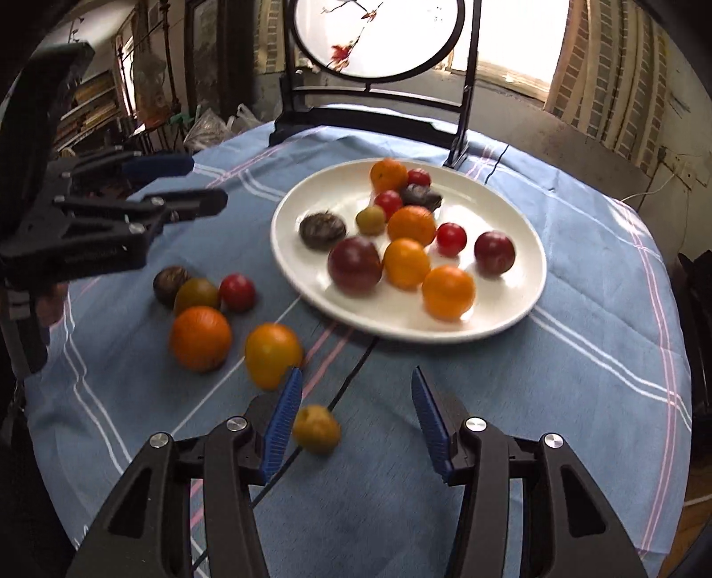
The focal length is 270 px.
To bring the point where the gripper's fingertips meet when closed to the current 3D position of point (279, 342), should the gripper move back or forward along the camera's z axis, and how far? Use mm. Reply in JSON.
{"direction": "forward", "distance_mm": 29}

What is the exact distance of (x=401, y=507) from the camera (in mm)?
121

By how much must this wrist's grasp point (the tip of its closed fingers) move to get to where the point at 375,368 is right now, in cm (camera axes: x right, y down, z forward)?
(1.1, 0.7, 4.9)

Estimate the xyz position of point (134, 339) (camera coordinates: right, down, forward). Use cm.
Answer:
(-20.0, 3.3, 18.3)

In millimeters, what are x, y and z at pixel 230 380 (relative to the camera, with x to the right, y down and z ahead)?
(-88, 54, 171)

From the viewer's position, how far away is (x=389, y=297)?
8.30 inches

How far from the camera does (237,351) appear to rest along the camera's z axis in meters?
0.185

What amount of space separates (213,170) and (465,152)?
43.5 centimetres

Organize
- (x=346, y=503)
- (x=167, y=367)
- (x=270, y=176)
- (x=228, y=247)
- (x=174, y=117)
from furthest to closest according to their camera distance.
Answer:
(x=174, y=117)
(x=270, y=176)
(x=228, y=247)
(x=167, y=367)
(x=346, y=503)

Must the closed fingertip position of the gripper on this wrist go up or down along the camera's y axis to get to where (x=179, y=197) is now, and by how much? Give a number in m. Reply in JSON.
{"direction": "up", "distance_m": 0.093}

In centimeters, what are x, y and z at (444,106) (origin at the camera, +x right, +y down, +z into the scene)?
(13.3, -30.3, 32.8)

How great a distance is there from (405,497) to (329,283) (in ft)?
0.536

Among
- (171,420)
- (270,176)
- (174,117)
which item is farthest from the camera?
(174,117)

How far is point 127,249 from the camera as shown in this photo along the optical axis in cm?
8.3

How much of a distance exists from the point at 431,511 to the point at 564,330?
7.54 inches

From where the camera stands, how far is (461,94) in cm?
77.4

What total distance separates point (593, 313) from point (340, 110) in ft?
1.653

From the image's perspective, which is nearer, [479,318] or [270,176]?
[479,318]

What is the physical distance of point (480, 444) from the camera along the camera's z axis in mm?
67

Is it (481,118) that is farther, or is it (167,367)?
(481,118)

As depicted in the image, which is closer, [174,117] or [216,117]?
[216,117]

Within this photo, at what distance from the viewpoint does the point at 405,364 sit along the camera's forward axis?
0.583 ft

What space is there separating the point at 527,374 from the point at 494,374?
30mm

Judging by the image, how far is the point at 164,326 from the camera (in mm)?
195

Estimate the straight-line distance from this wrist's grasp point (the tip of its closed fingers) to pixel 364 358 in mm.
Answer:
57

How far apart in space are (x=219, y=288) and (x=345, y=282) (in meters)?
0.103

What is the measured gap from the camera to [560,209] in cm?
33.1
